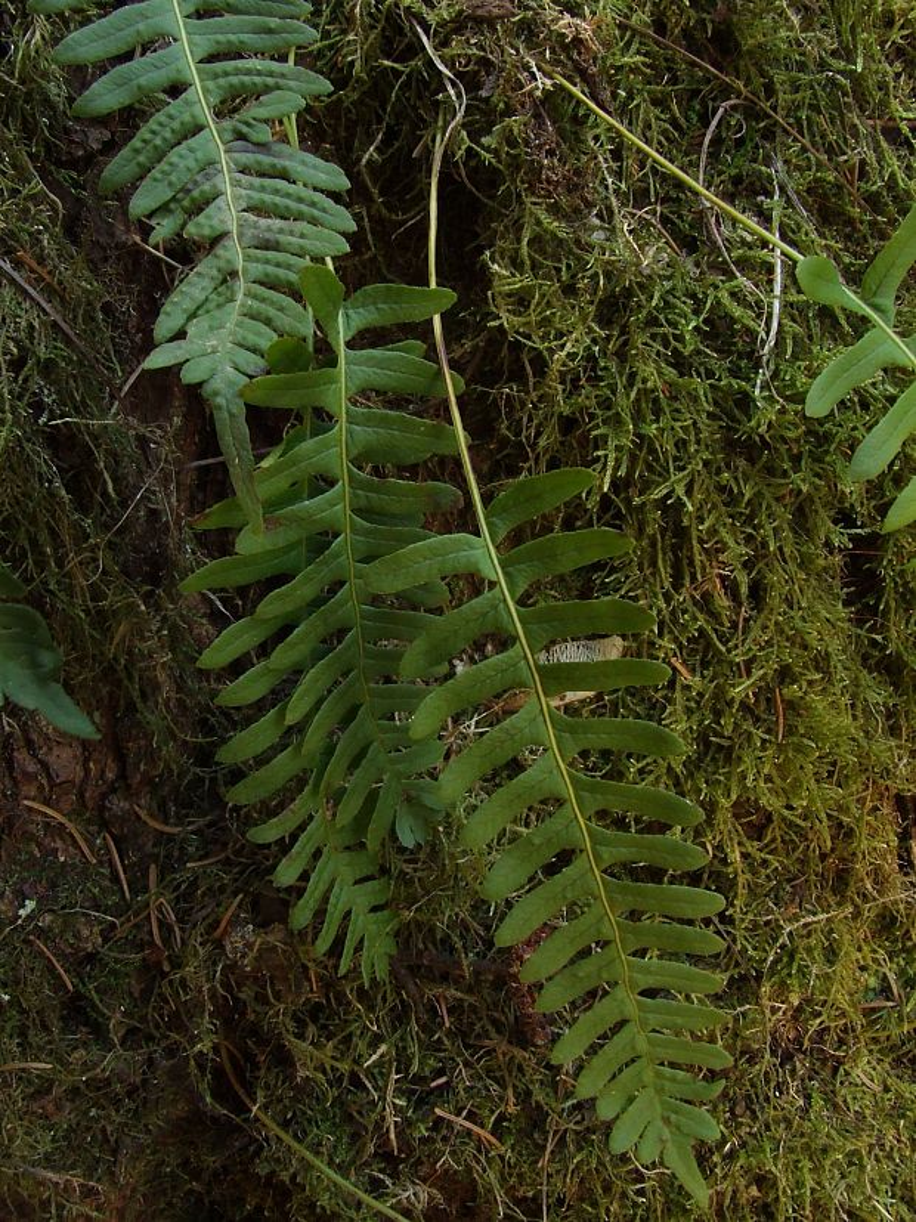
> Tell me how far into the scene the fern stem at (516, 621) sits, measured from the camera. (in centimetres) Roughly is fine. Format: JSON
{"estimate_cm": 42}
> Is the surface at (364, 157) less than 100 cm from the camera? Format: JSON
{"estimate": true}
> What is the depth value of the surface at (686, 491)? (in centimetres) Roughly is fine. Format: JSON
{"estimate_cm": 49}
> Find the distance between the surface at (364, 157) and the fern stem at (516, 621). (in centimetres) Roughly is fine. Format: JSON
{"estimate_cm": 15}
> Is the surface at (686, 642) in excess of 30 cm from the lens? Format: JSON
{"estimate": true}
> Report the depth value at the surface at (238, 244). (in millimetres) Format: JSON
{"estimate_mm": 411}
